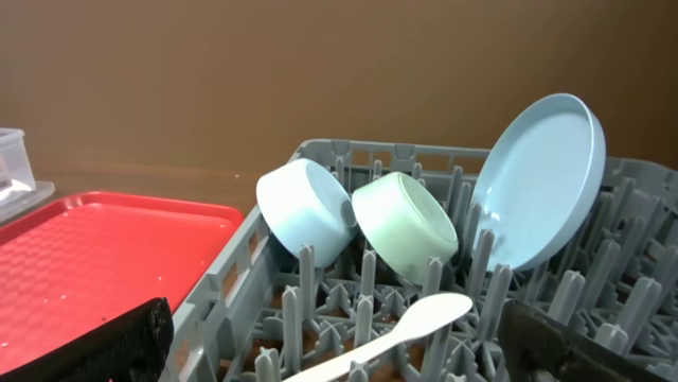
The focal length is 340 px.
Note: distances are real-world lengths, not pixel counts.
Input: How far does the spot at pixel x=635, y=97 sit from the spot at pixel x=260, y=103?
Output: approx. 60.0 cm
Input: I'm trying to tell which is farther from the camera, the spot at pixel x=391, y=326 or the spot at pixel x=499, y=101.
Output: the spot at pixel x=499, y=101
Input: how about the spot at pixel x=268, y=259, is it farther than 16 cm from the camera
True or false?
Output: true
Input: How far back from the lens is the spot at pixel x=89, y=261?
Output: approx. 40.4 cm
